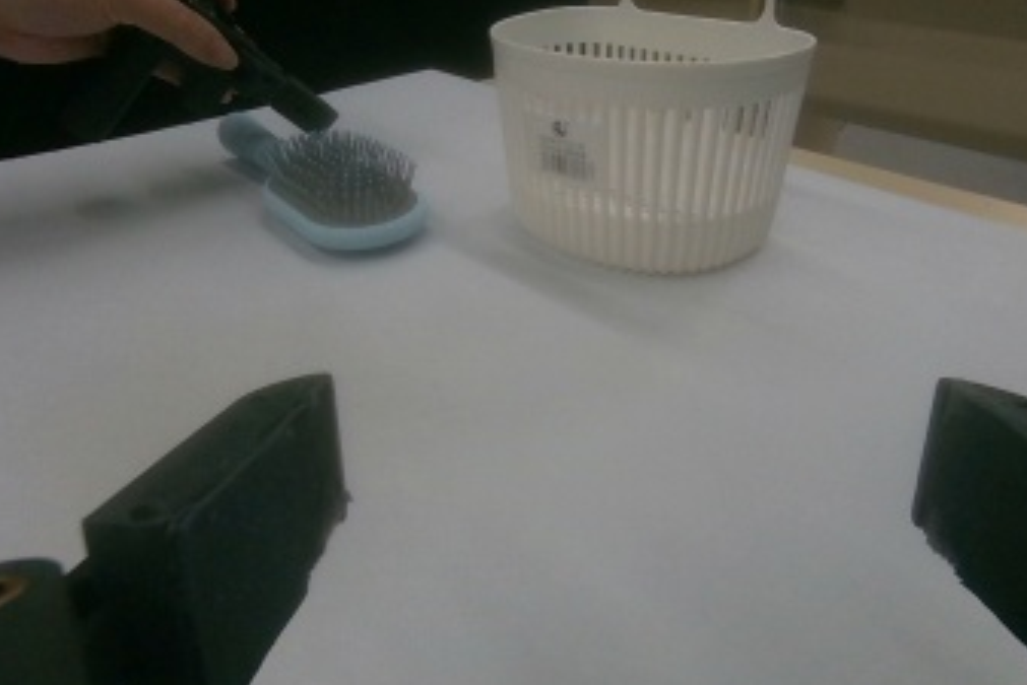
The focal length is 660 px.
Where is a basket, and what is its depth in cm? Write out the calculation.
Position in the image: (650, 138)
Opposite edges: (504, 133), (790, 133)
Apparent span = 790 - 504 = 286 px
Physical span ~ 13.6 cm
Distance from the camera = focal length * physical span / apparent span = 660 * 13.6 / 286 = 31.4 cm
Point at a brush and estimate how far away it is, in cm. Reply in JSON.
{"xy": [333, 190], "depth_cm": 35.4}
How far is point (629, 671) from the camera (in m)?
0.169
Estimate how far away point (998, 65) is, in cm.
137.9
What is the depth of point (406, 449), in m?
0.233
